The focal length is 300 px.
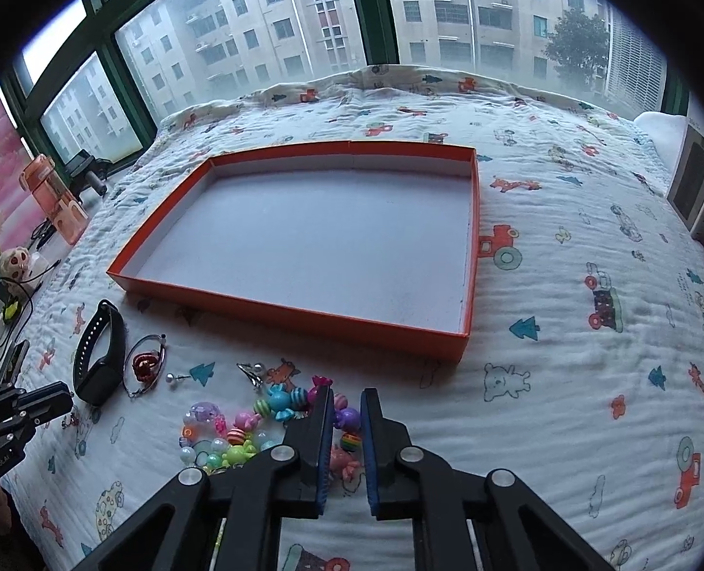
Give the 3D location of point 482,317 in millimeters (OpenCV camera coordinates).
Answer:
(75, 17, 159)

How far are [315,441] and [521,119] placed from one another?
454 millimetres

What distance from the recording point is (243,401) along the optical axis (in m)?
0.149

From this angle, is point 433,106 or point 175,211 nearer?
point 175,211

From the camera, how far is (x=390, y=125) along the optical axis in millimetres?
346

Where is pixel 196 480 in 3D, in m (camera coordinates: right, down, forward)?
(-0.040, 0.048, 0.056)

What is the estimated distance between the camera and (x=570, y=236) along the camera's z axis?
0.188 meters

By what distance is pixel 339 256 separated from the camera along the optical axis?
20.6 centimetres

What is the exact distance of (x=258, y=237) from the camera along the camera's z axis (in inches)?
9.35

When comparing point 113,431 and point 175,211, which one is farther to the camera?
point 175,211

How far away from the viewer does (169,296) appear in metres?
0.194

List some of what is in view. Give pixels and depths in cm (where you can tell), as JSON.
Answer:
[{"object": "orange tray", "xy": [293, 315], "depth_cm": 15.0}, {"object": "beads", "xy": [346, 418], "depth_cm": 12.4}, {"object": "white box", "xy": [697, 185]}, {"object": "red charm", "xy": [146, 364], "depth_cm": 16.5}, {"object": "black wristband", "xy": [99, 349], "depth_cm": 19.4}, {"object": "orange bottle", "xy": [53, 199]}]

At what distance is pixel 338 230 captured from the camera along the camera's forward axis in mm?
224

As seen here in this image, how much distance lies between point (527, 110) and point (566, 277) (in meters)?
0.338

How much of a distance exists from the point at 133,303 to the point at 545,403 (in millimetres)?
320

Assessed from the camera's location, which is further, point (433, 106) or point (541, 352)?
point (433, 106)

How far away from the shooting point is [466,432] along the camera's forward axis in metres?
0.120

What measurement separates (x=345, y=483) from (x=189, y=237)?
259 mm
